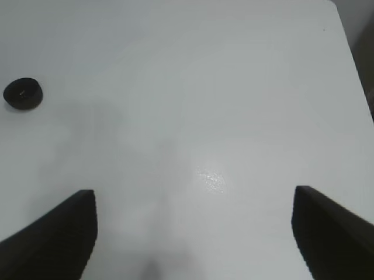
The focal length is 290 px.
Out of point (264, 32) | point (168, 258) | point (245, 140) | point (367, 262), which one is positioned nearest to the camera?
point (367, 262)

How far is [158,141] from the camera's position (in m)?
0.395

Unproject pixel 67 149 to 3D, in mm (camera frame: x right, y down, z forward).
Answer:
(-156, 26, 384)

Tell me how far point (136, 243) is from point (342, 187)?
0.262 meters

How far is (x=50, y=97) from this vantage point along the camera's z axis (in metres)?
0.424

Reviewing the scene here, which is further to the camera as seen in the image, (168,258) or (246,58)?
(246,58)

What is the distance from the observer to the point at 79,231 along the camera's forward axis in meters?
0.103

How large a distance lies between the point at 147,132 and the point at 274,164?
17.4 centimetres

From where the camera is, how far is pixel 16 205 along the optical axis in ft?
1.136

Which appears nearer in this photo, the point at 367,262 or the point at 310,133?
the point at 367,262

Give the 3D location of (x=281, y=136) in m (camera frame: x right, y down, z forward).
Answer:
(0.131, 0.009, 0.406)

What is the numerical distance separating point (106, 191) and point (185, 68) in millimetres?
221

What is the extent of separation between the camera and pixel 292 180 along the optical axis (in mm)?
374

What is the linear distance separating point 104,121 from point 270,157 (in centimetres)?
23.1

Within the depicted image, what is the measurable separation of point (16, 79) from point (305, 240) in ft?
1.427

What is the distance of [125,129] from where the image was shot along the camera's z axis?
403 millimetres

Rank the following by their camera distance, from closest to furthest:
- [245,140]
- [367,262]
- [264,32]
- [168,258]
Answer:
[367,262]
[168,258]
[245,140]
[264,32]

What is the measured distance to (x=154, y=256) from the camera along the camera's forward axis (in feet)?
1.066

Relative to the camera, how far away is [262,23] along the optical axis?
1.697ft

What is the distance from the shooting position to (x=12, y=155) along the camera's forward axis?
0.377 meters

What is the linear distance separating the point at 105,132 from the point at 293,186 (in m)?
0.255

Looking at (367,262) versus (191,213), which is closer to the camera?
(367,262)

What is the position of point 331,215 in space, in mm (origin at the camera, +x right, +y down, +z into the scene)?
(45, 26, 92)
